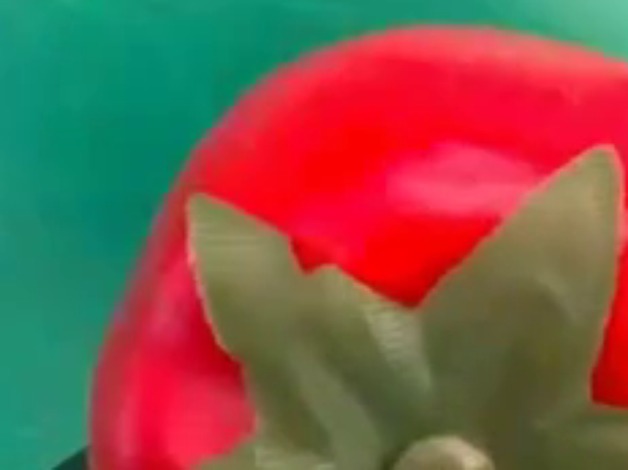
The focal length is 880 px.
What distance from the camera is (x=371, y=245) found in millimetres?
66

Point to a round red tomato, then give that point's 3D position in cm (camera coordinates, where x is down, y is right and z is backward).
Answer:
(468, 346), at (0.8, 1.1, -6.3)

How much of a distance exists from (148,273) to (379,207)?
2.3 centimetres

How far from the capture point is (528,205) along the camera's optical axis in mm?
63

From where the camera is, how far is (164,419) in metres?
0.071

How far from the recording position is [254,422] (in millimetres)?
68

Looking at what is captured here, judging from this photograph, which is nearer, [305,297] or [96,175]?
[305,297]

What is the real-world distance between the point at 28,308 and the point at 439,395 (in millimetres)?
80

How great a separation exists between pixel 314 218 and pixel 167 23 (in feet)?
0.175

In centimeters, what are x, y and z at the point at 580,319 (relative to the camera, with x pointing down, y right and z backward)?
(0.6, 1.9, -6.1)

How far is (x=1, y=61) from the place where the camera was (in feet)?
0.376

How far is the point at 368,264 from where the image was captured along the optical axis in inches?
2.58

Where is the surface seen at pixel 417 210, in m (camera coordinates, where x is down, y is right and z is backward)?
(-0.002, 0.008, -0.065)

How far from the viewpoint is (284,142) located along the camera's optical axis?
0.072 meters

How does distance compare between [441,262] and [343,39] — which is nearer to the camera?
[441,262]

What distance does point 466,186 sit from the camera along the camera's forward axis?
0.215 feet
